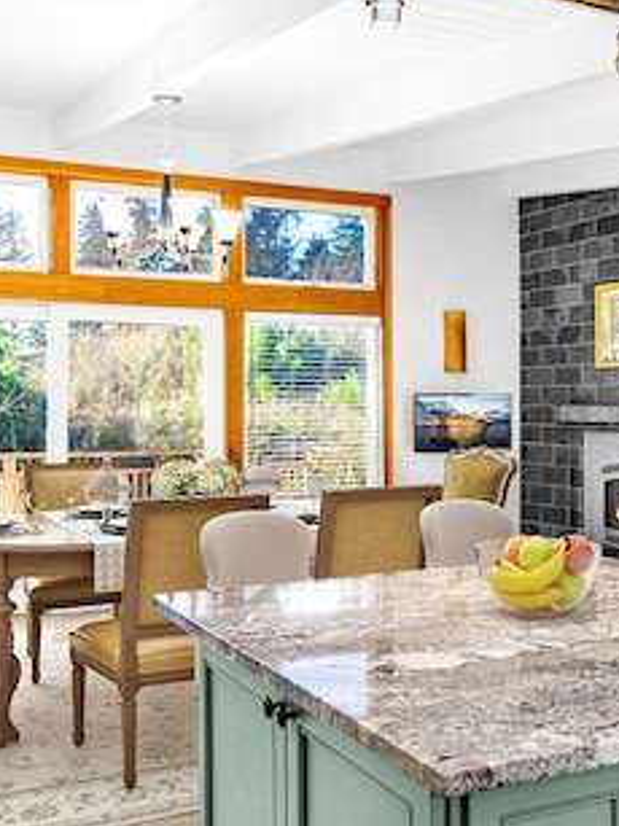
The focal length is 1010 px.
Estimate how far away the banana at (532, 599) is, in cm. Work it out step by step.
Endpoints: (497, 599), (560, 593)
Physical size: about 12.4 cm
Size in pixels = sqrt((560 - 497)^2 + (599 - 593)^2) = 63 px
Depth = focal length * physical size / size in pixels = 1010 * 12.4 / 63 = 198.8 cm
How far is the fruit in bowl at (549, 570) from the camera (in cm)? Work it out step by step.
Endpoints: (483, 571), (596, 571)
Physical size: about 22.6 cm
Size in pixels = 596 - 483 = 113 px
Depth = focal length * physical size / size in pixels = 1010 * 22.6 / 113 = 202.0 cm
